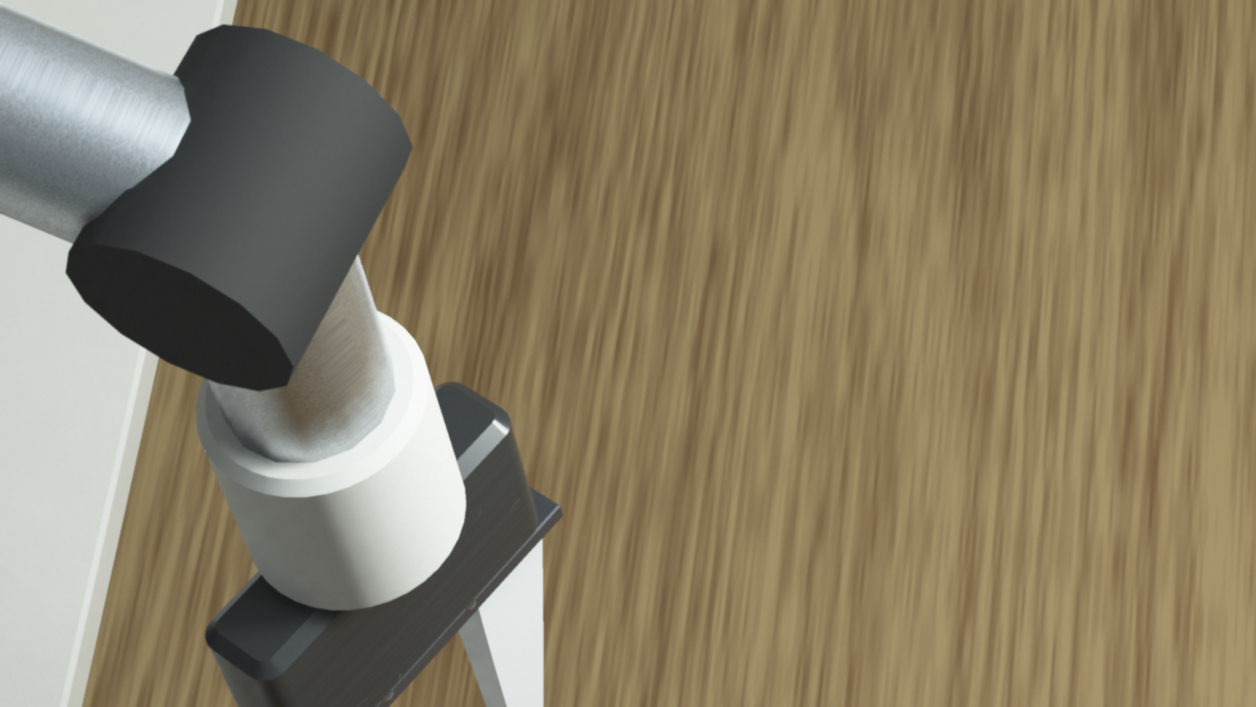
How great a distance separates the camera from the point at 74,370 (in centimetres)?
109.8

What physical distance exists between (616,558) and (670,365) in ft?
0.420

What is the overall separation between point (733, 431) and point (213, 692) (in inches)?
13.36

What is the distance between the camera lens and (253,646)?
0.733 m

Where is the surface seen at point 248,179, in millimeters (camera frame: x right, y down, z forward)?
(-79, -36, 621)

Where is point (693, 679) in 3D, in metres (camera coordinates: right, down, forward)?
(0.037, 0.185, 1.686)

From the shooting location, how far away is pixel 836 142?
184.0 cm

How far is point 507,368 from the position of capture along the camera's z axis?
69.53 inches

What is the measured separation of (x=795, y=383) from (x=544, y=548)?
0.183 meters

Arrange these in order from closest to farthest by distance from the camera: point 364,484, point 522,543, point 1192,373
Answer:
point 364,484, point 522,543, point 1192,373

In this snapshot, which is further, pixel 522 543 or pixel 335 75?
pixel 522 543

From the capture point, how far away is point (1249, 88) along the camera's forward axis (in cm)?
186.6

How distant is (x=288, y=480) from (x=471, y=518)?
9.1 cm

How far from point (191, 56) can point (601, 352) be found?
1131mm

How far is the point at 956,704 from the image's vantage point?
5.525 ft

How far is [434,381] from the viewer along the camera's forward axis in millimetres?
1761

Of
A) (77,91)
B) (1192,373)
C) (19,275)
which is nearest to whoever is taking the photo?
(77,91)

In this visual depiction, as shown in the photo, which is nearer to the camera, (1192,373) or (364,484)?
(364,484)

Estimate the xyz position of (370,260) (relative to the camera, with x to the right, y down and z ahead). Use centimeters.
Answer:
(-15.6, -5.6, 179.4)

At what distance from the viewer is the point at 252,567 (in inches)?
67.18

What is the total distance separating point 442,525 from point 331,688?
0.059 meters

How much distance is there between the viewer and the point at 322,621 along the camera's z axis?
738 mm
